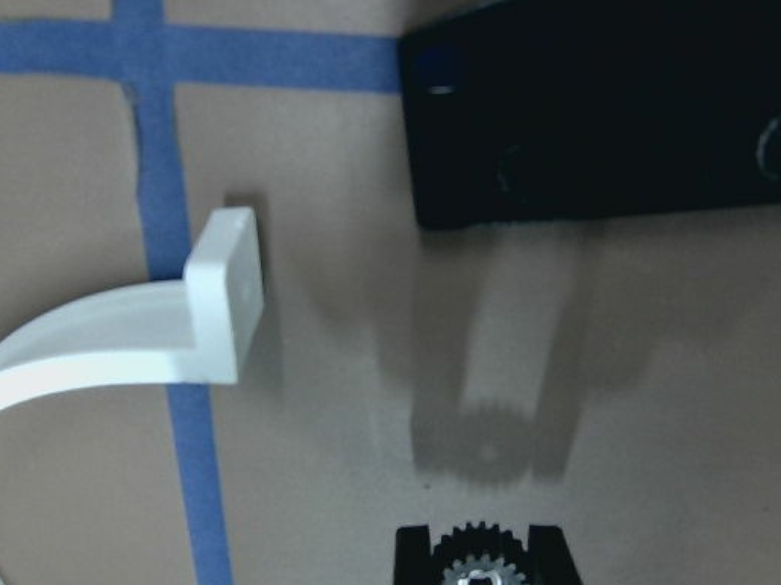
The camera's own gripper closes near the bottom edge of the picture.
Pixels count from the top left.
How much should the claw move across and up or down to aim at the bearing gear? Answer in centimeters. Return JSON. Count right and down as positive. -> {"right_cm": -0.1, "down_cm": -0.6}
